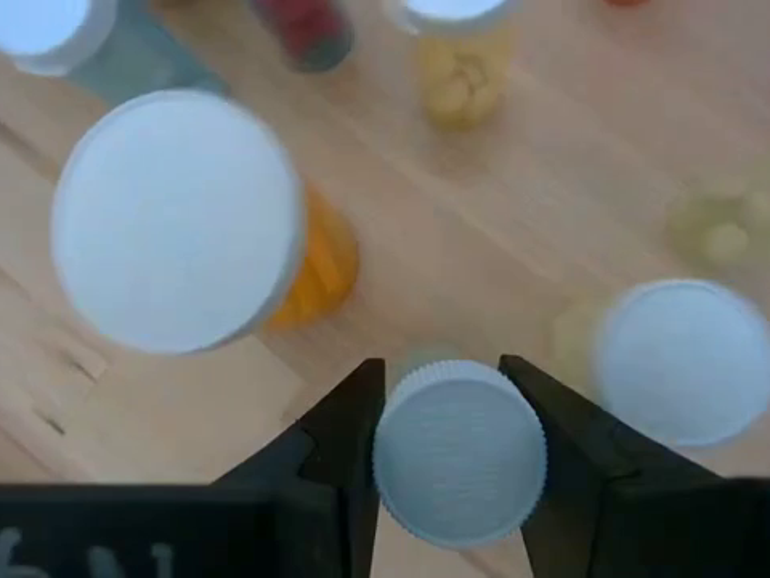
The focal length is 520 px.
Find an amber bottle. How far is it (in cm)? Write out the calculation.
Position in the image: (196, 225)
Opposite edges: (93, 126), (266, 328)
Span in the image = sqrt((266 - 93)^2 + (328 - 126)^2) = 266 px
True span ≈ 4.7 cm
Depth = focal length * true span / span in the image = 520 * 4.7 / 266 = 9.2 cm
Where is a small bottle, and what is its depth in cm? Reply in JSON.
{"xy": [457, 450], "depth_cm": 7.7}
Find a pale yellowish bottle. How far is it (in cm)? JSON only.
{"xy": [687, 362], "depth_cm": 7.8}
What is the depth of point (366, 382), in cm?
9.2
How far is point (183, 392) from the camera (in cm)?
20.6
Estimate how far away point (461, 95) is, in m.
0.135
